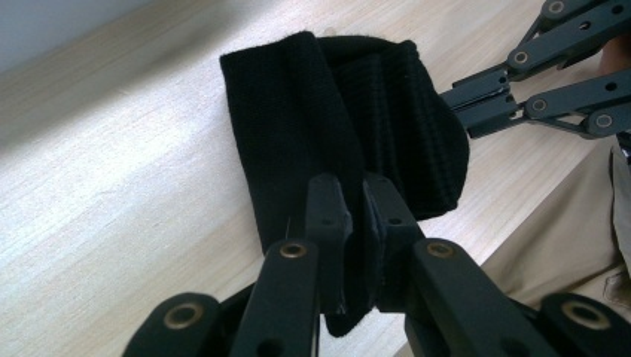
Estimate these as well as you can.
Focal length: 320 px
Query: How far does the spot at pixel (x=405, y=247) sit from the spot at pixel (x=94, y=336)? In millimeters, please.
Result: 134 millimetres
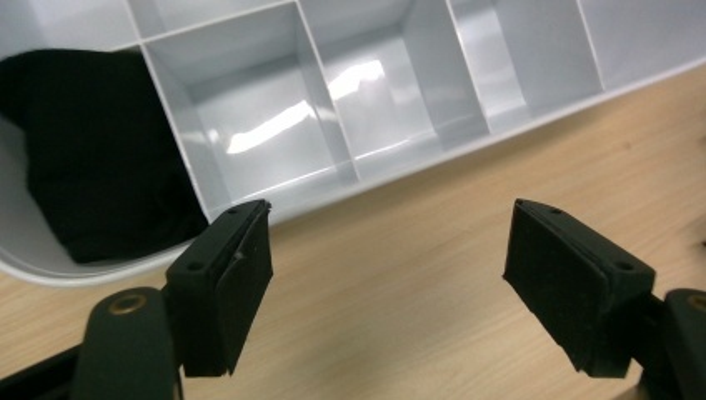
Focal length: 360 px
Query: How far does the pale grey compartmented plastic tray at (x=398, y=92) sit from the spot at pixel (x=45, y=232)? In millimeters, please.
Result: 174 millimetres
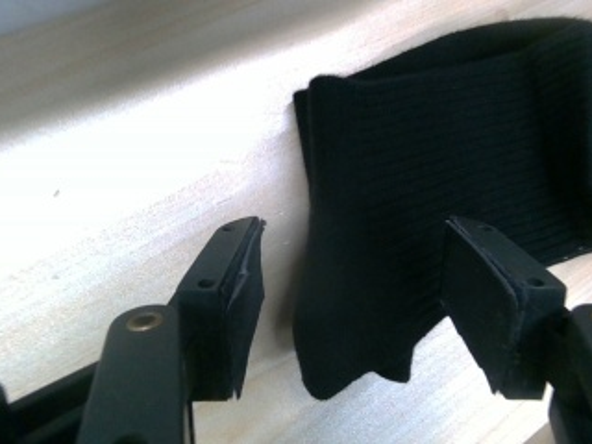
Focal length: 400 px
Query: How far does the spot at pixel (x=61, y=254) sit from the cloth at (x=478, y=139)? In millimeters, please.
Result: 130 millimetres
